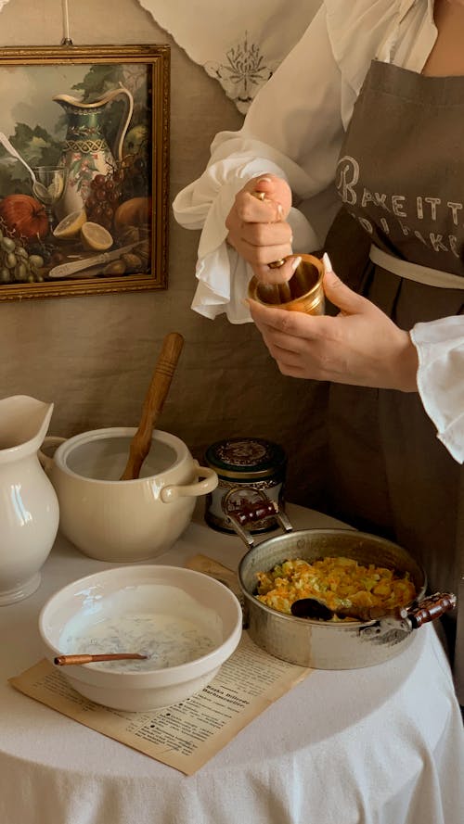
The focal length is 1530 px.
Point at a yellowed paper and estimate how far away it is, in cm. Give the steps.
Location: (185, 718)
Edges: (15, 688), (310, 671)
Apparent span = sqrt((310 - 15)^2 + (688 - 671)^2) = 295 px
Actual span ≈ 34.4 cm
Depth = focal length * actual span / apparent span = 1530 * 34.4 / 295 = 178.4 cm
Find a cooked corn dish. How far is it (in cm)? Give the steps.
Location: (334, 584)
Edges: (258, 582), (414, 588)
Apparent span = sqrt((414 - 258)^2 + (588 - 582)^2) = 156 px
Actual span ≈ 19.9 cm
Depth = focal length * actual span / apparent span = 1530 * 19.9 / 156 = 195.2 cm
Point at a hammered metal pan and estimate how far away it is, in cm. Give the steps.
Location: (323, 633)
Edges: (239, 568), (438, 616)
Apparent span = sqrt((438 - 239)^2 + (616 - 568)^2) = 205 px
Actual span ≈ 24.8 cm
Depth = focal length * actual span / apparent span = 1530 * 24.8 / 205 = 185.1 cm
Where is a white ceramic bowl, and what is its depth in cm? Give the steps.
Location: (143, 626)
Edges: (41, 637), (239, 629)
Apparent span = sqrt((239 - 41)^2 + (637 - 629)^2) = 198 px
Actual span ≈ 24.0 cm
Depth = focal length * actual span / apparent span = 1530 * 24.0 / 198 = 185.5 cm
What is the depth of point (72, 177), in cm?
215.2
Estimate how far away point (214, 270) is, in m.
2.039
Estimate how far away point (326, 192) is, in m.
2.211
